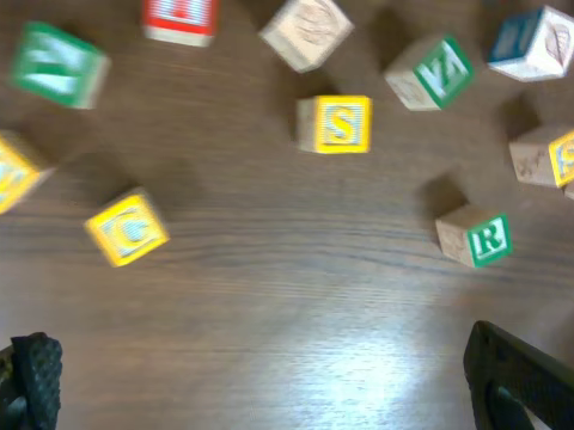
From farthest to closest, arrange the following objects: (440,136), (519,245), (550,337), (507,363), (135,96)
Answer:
(550,337) > (519,245) > (440,136) > (135,96) > (507,363)

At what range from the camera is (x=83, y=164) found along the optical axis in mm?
210

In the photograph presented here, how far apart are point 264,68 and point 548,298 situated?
0.296m

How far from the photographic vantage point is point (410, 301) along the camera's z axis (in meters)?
0.298

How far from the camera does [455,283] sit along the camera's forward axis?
1.007ft

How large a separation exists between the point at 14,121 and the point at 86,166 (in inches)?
1.69

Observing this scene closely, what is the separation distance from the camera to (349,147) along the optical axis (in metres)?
0.224

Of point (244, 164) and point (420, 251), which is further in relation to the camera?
point (420, 251)

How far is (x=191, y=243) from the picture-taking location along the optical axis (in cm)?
24.0

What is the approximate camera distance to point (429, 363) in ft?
1.044

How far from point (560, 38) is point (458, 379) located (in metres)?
0.256

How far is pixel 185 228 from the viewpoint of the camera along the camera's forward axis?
0.776 feet

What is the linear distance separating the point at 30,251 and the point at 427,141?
0.857 ft

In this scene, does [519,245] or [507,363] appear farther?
[519,245]

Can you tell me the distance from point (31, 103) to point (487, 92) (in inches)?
11.28

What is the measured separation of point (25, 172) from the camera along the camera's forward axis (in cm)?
17.6

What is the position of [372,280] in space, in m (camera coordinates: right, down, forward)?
(0.060, 0.047, 0.285)

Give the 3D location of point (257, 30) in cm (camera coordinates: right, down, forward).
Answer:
(-1.7, -10.7, 22.3)

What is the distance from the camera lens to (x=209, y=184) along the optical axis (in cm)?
23.5

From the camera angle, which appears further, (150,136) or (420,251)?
(420,251)

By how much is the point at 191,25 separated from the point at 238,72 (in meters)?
0.045

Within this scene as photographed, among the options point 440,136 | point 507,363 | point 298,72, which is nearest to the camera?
point 507,363

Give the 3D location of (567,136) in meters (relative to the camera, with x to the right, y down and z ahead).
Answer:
(0.180, -0.051, 0.266)
